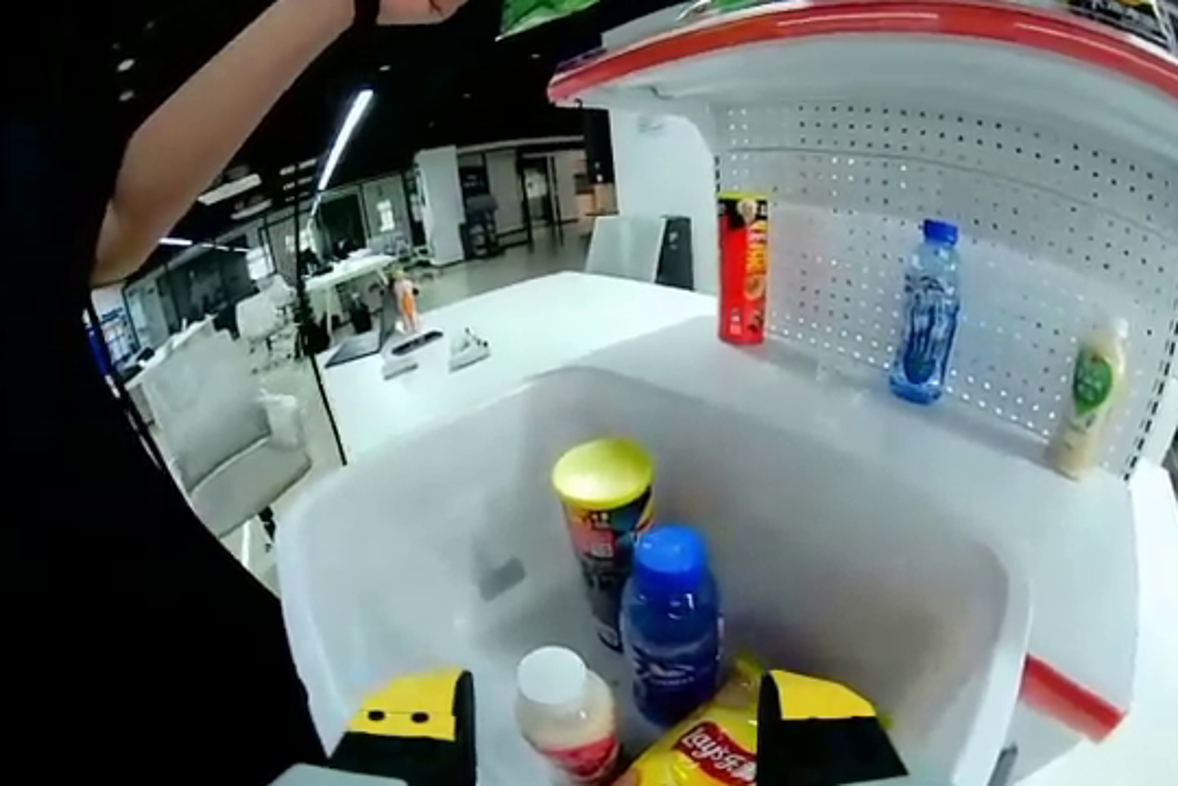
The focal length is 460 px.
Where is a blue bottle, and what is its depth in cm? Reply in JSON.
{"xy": [670, 618], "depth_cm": 25.7}
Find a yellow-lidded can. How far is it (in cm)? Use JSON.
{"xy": [607, 503], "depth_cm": 29.5}
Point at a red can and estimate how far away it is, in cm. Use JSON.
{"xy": [742, 265], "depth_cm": 54.7}
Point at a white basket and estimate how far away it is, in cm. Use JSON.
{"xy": [382, 564], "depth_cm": 33.8}
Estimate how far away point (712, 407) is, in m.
0.334
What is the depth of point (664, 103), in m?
0.496
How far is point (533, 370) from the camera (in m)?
1.021
